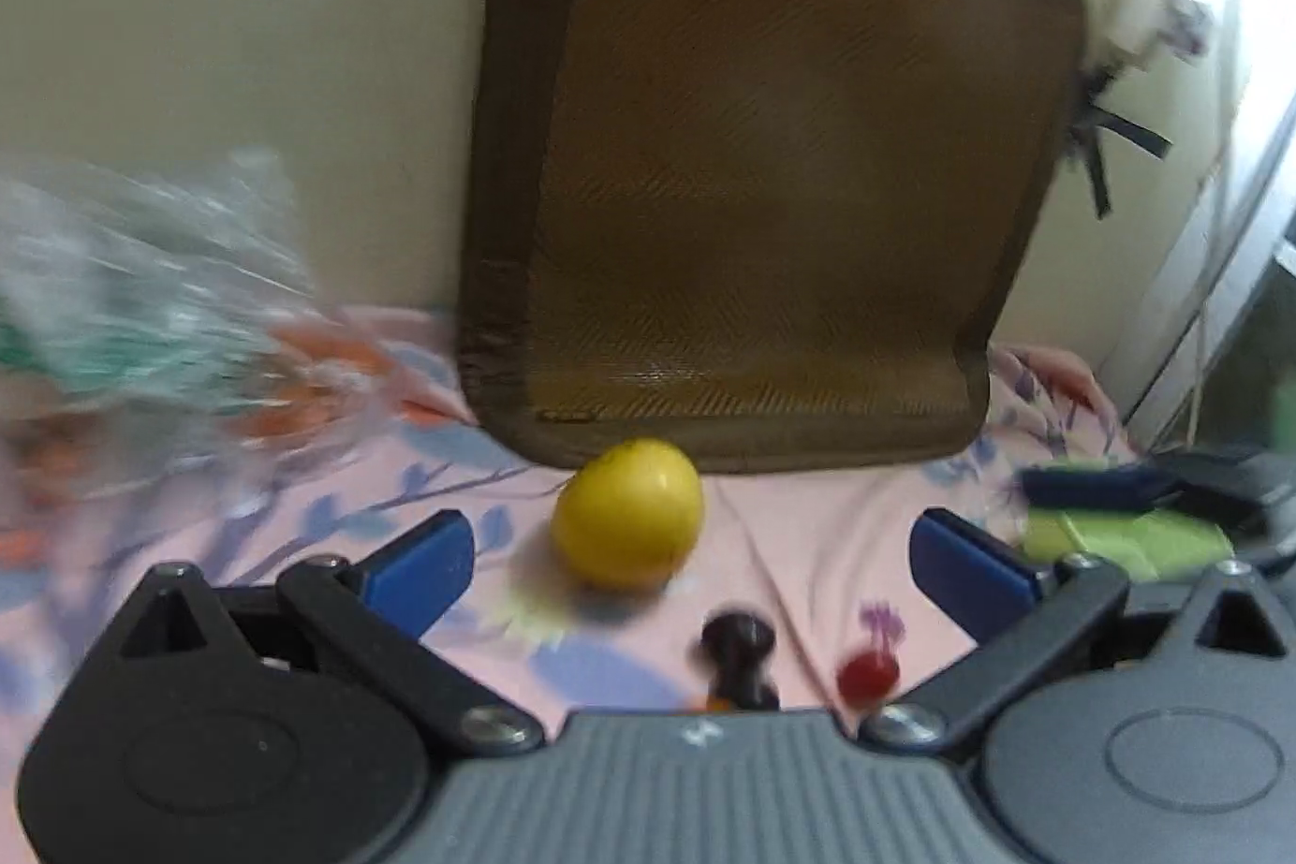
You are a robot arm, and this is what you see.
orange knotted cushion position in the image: can't see any orange knotted cushion
